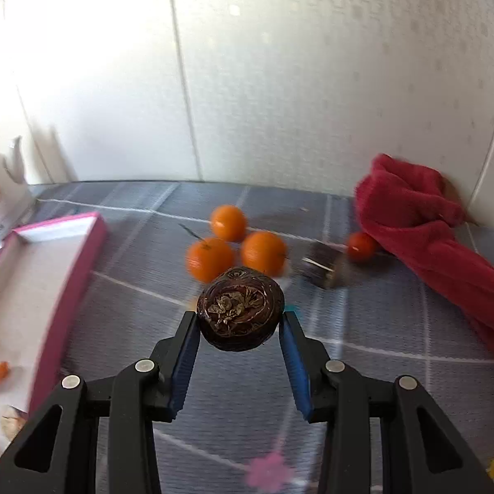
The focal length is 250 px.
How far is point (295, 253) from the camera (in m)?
0.241
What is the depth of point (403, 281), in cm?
20.2
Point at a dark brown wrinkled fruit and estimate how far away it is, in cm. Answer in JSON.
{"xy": [240, 309], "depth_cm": 11.1}
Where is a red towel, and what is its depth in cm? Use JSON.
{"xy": [450, 260], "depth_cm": 16.0}
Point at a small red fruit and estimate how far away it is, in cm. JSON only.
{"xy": [361, 246], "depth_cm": 21.2}
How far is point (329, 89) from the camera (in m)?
0.218
